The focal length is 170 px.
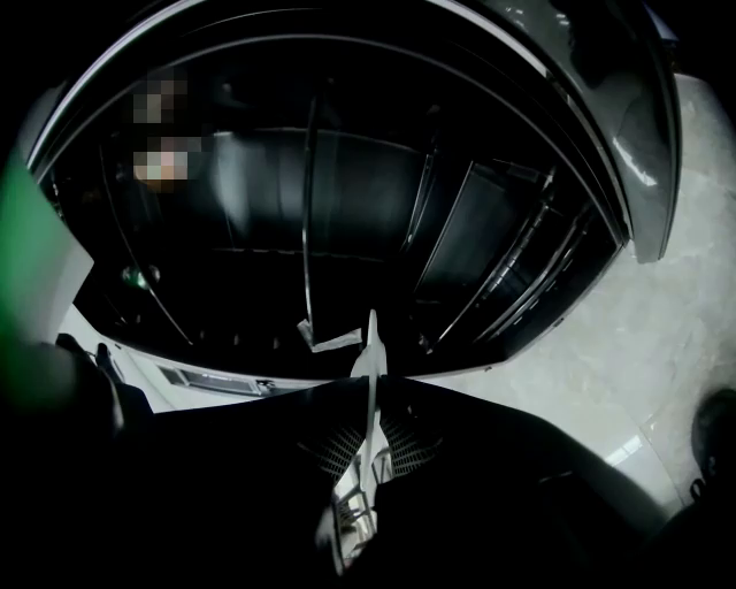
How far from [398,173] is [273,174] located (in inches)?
9.91

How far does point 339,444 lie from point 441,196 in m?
0.35

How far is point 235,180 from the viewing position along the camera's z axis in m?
0.26

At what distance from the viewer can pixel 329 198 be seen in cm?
33.1

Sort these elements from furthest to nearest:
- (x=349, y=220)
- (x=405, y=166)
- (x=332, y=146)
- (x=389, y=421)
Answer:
1. (x=349, y=220)
2. (x=405, y=166)
3. (x=332, y=146)
4. (x=389, y=421)

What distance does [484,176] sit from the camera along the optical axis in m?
0.20

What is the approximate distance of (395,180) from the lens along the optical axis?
12.61 inches

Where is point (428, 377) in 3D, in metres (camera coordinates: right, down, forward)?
(0.090, 0.144, 0.278)

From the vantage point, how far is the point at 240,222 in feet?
1.06

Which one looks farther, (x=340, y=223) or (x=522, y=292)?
(x=340, y=223)

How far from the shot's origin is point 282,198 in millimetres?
313

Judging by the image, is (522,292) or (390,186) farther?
(390,186)

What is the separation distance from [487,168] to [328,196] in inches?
11.48

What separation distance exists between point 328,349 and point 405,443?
194mm

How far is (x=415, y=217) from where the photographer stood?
0.37 metres

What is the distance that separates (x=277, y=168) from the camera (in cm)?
26.9

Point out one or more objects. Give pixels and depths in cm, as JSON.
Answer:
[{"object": "fridge", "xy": [345, 208], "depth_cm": 35.1}]

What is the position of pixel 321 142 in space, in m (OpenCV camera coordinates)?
(-0.101, -0.280, 0.252)
